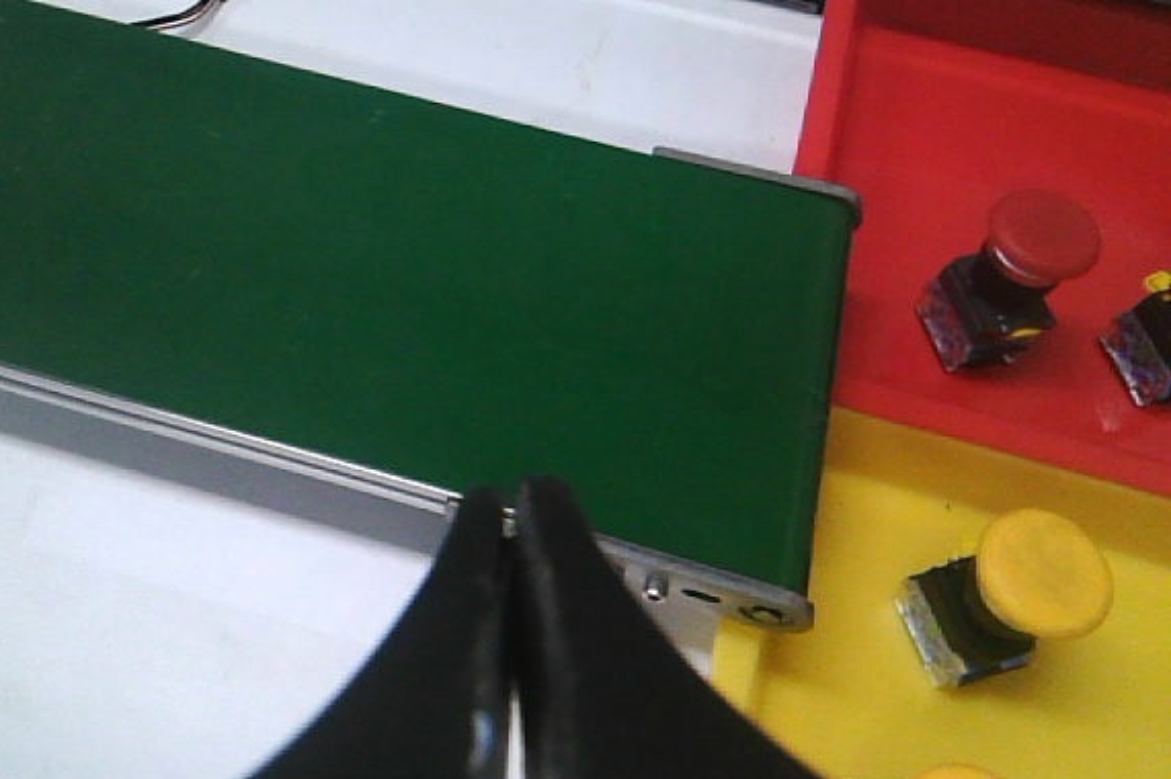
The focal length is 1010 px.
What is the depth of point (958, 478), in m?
0.372
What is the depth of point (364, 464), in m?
0.311
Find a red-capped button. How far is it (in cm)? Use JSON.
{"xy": [1010, 281], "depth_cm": 36.1}
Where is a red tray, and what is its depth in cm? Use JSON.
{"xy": [946, 66], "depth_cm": 49.6}
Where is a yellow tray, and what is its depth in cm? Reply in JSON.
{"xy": [823, 720], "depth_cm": 33.8}
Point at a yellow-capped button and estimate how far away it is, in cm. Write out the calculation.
Location: (1014, 595)
Edge pixels: (1021, 629), (1070, 521)
Size in the image = sqrt((1070 - 1021)**2 + (629 - 521)**2) = 119 px
Real size ~ 3.6 cm
Distance = focal length * real size / size in the image = 1010 * 3.6 / 119 = 30.6 cm
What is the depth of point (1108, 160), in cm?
46.8
